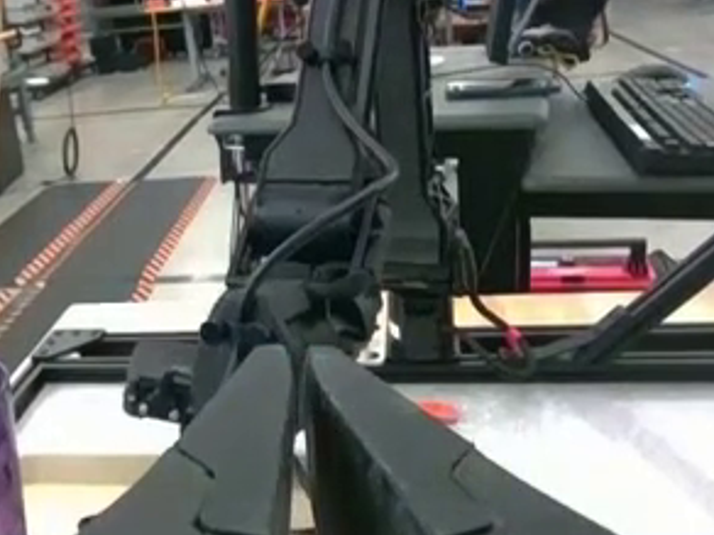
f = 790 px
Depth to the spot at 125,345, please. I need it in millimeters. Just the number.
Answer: 819
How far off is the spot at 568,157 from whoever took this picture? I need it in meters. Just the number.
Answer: 1.061
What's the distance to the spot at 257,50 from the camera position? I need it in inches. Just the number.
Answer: 43.8
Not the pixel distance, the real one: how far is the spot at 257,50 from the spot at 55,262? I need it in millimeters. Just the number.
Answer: 2318
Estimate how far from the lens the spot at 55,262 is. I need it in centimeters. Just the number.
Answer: 312.8
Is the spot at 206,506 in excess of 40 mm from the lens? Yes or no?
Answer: yes
